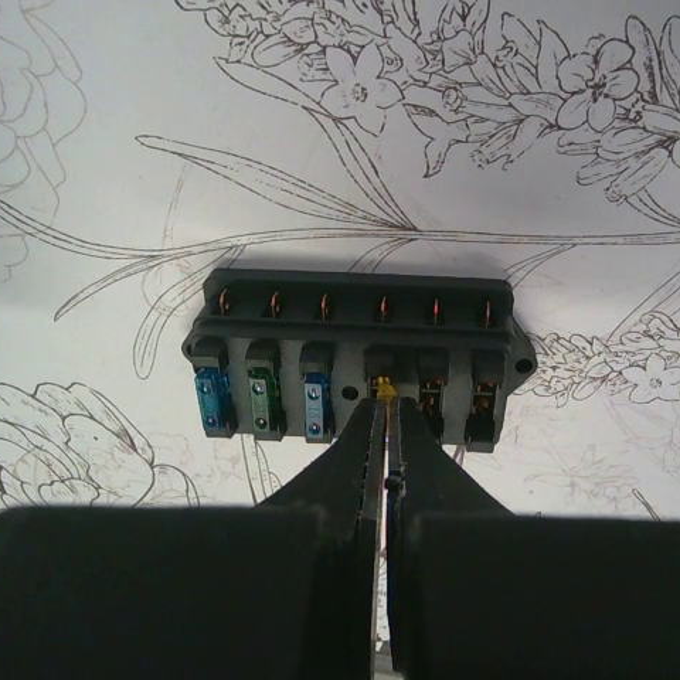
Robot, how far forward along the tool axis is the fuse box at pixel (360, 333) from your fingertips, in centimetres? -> 2.3 cm from the fingertips.
